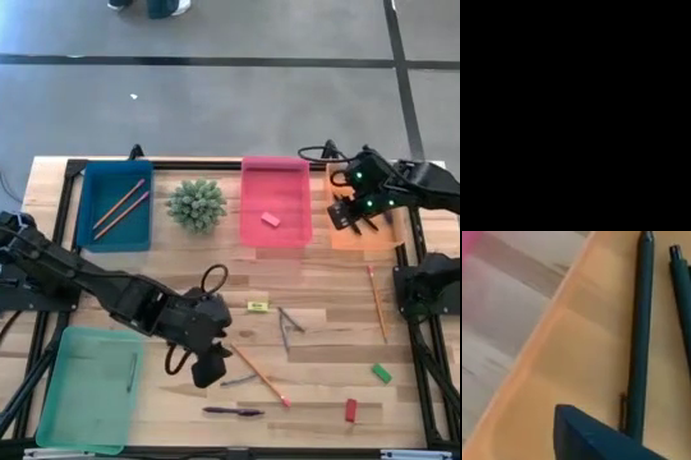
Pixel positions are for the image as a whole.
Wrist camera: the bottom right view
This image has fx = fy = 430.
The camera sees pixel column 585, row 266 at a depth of 28.0 cm.
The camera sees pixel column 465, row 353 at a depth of 26.6 cm.
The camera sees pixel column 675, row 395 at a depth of 28.2 cm.
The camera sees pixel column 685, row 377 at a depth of 28.3 cm.
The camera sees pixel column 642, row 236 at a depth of 28.0 cm.
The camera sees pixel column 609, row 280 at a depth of 28.1 cm.
